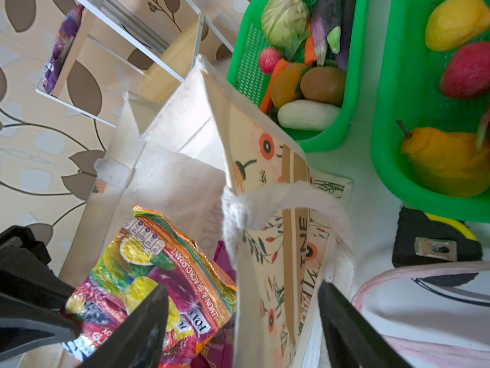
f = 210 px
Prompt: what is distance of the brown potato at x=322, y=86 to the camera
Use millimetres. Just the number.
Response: 330

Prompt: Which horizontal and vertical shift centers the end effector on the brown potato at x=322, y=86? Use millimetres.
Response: right by 127 / up by 59

